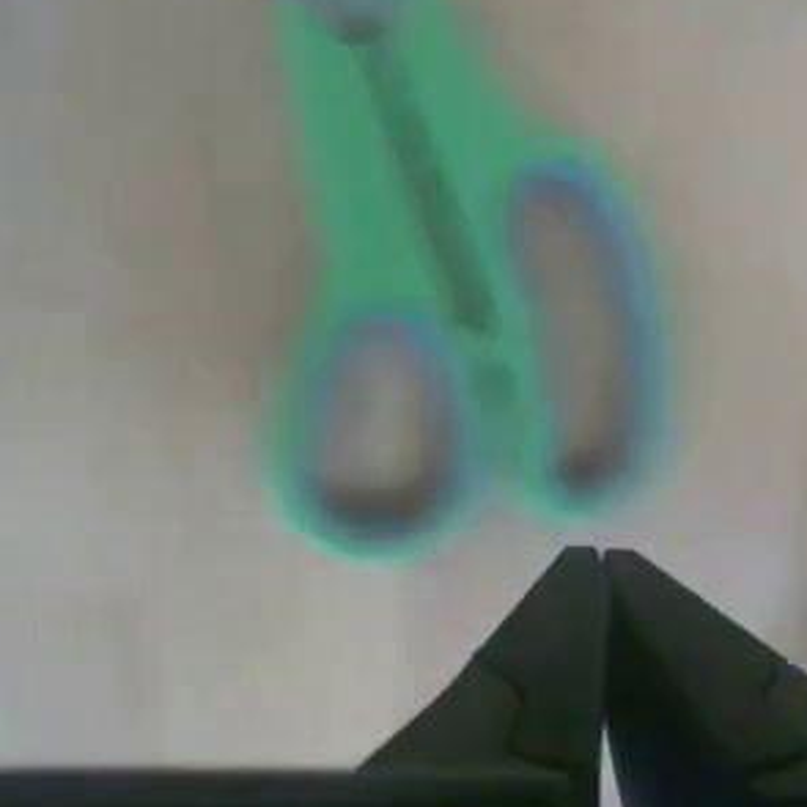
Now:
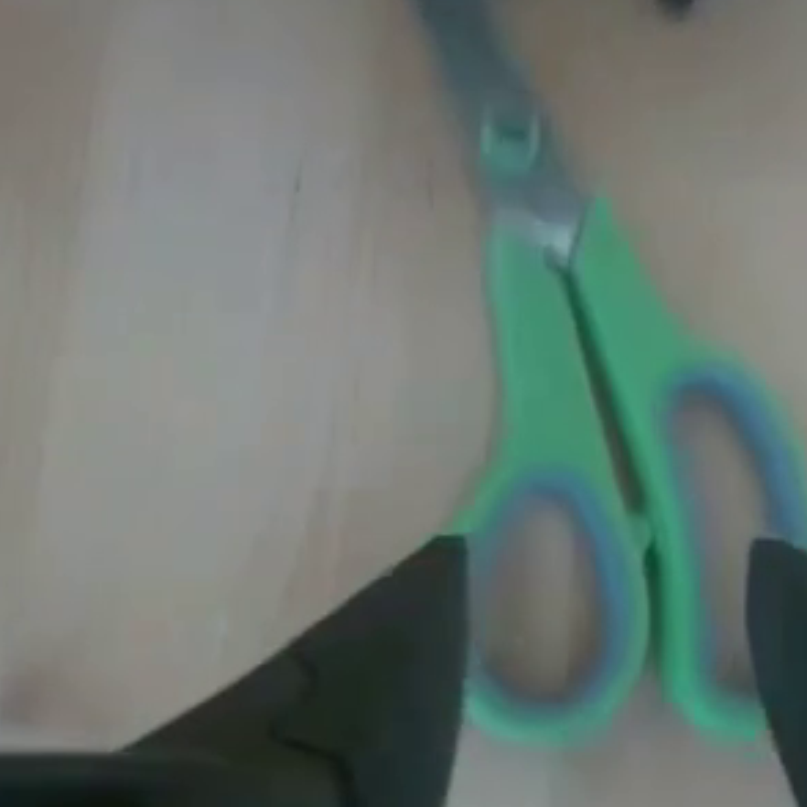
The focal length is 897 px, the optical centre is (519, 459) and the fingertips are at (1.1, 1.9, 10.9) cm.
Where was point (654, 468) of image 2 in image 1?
[498, 282]
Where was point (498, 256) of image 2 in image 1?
[297, 44]
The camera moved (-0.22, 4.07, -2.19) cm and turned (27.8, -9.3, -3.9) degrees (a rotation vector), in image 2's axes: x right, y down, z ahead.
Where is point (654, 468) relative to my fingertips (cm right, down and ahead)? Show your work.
In image 1: (498, 282)
Lens distortion: small
With the camera's turn undone = (498, 282) rotated by (-27.8, 9.3, 3.9) degrees = (646, 732)
Shift in y = 732 - 468 = 264 px
Pixels from centre = 732 - 459 = 273 px
Depth = (focal length · move down - pixels from centre · move ahead) / shift = (897 · 4.07 - 273 · (-2.19)) / 264 = (3650.79 - (-597.87)) / 264 = 4248.66 / 264 = 16.1 cm
Right of the camera = (x - centre x) · depth / focal length = (654 - 519) · 16.1 / 897 = 2.4 cm
Down from the camera = (y - centre y) · depth / focal length = (468 - 459) · 16.1 / 897 = 0.2 cm
From the fingertips = (right, down, depth) - fingertips = (2.4, 0.2, 16.1) - (1.1, 1.9, 10.9) = (1.3, -1.7, 5.2) cm
Between the fingers? no
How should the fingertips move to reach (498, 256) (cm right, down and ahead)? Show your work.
In image 1: (297, 44)
Lens distortion: small
With the camera's turn undone = (297, 44) rotated by (-27.8, 9.3, 3.9) degrees = (474, 502)
Shift in y = 502 - 256 = 246 px
Pixels from centre = 502 - 459 = 43 px
Depth = (focal length · move down - pixels from centre · move ahead) / shift = (897 · 4.07 - 43 · (-2.19)) / 246 = (3650.79 - (-94.17)) / 246 = 3744.96 / 246 = 15.2 cm
Right of the camera = (x - centre x) · depth / focal length = (498 - 519) · 15.2 / 897 = -0.4 cm
Down from the camera = (y - centre y) · depth / focal length = (256 - 459) · 15.2 / 897 = -3.4 cm
From the fingertips = (right, down, depth) - fingertips = (-0.4, -3.4, 15.2) - (1.1, 1.9, 10.9) = (-1.5, -5.3, 4.3) cm
Between the fingers? no
